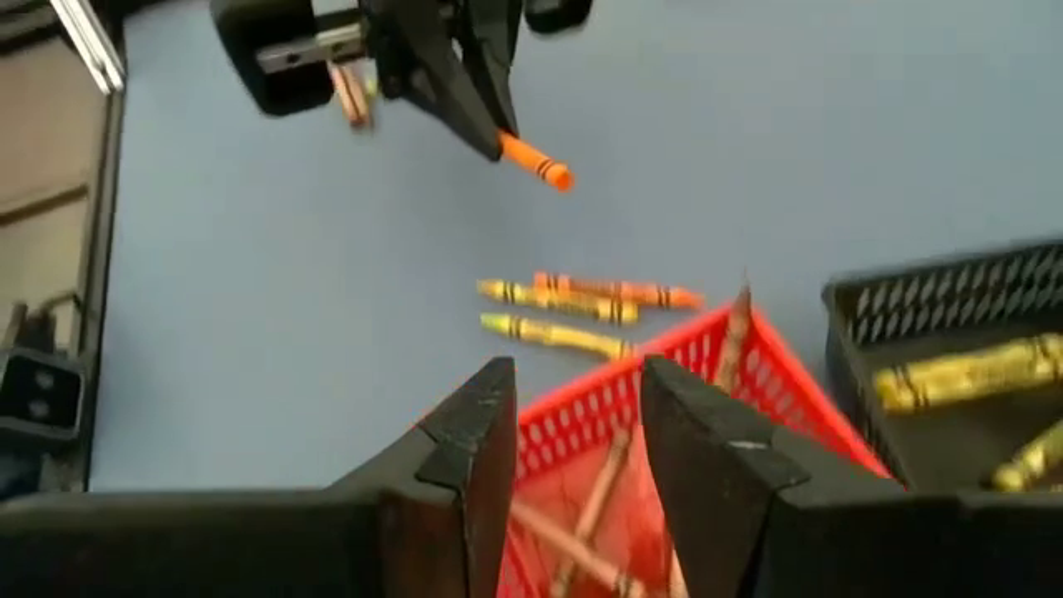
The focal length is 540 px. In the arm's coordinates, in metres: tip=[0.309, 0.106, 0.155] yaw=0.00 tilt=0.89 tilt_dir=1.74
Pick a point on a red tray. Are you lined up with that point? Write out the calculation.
Red tray: pixel (636, 519)
Going straight down, the gripper lands at: (622, 507)
Gap right in the picture ~ 0.006 m
Gap up in the picture ~ -0.005 m
Picture right, in the arm's axes = (cos(yaw), sin(yaw)) = (cos(0.00), sin(0.00)) = (1.000, 0.000)
Picture up, in the arm's axes = (-sin(yaw), cos(yaw)) = (0.000, 1.000)
Move = gap right * picture right + gap up * picture up = 0.006 * (1.000, 0.000) + (-0.005) * (0.000, 1.000) = (0.006, -0.005) m
Goal = tip + move = (0.309, 0.106) + (0.006, -0.005) = (0.315, 0.101) m
Distance to move = sqrt(0.006**2 + (-0.005)**2) = 0.008 m
Lined up (within 0.02 m)? 0.008 < 0.02, so yes
